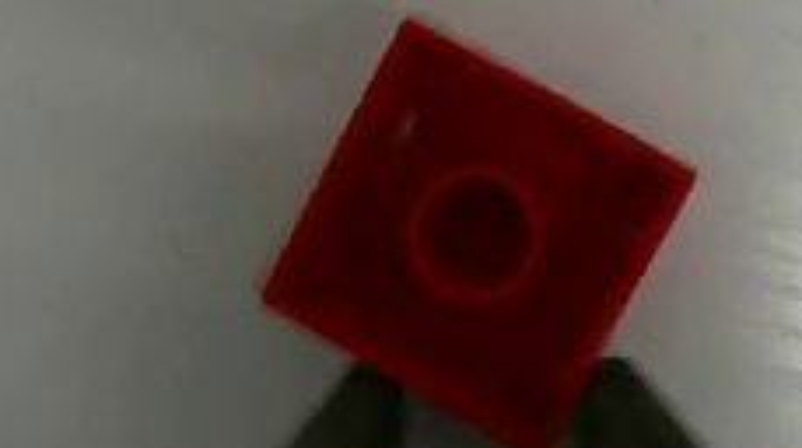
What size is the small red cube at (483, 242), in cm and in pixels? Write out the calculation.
Physical size ~ 3.2 cm
Edge pixels: (331, 162), (619, 314)
Size in the image = sqrt((619 - 331)**2 + (314 - 162)**2) = 326 px
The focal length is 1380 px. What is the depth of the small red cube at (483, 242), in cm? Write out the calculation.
Depth = focal length * physical size / size in the image = 1380 * 3.2 / 326 = 13.5 cm
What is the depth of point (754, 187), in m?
0.151
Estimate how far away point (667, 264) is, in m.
0.152
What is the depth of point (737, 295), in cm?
15.2
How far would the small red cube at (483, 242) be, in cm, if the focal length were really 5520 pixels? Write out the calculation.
Depth = focal length * physical size / size in the image = 5520 * 3.2 / 326 = 54.2 cm
